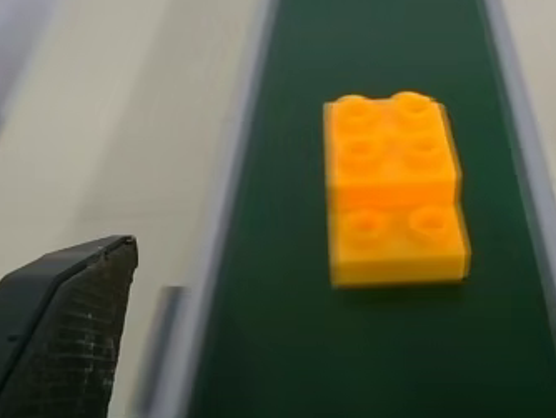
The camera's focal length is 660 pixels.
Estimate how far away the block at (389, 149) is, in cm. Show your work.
Actual size: about 2.7 cm
Edge pixels: (326, 154), (453, 146)
Apparent size = sqrt((453 - 326)^2 + (154 - 146)^2) = 127 px
Depth = focal length * actual size / apparent size = 660 * 2.7 / 127 = 14.0 cm
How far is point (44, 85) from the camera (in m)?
0.374
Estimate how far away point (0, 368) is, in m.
0.062
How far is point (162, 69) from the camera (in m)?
0.373
